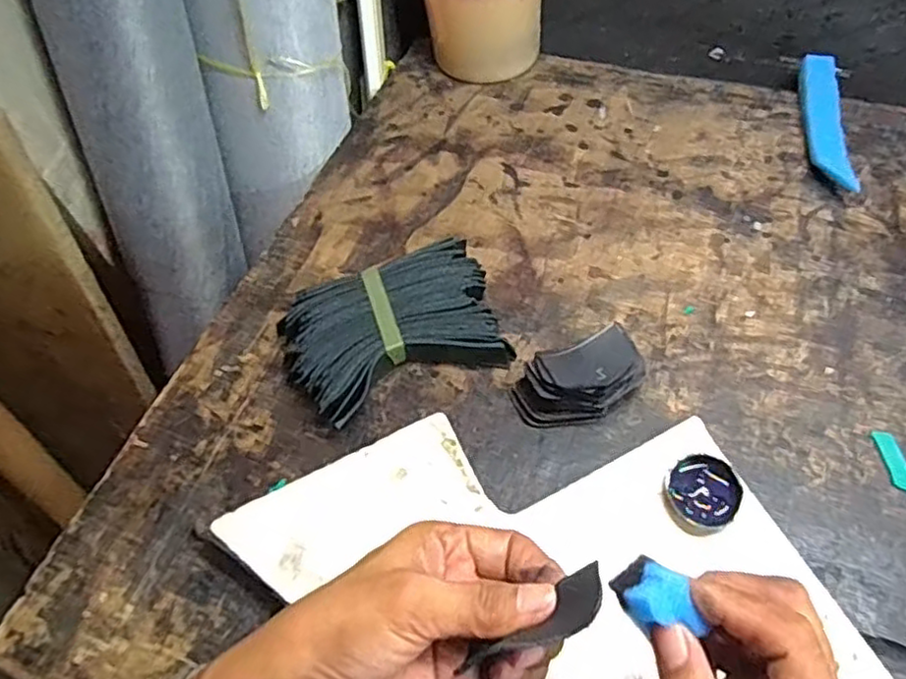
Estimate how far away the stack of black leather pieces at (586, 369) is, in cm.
43.4
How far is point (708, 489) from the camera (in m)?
0.368
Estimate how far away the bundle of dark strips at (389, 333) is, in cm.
47.0
